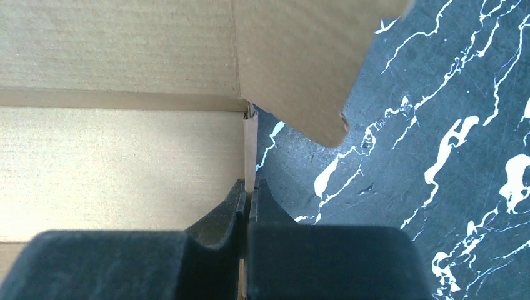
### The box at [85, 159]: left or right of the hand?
left

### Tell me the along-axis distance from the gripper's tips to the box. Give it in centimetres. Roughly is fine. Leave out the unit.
2

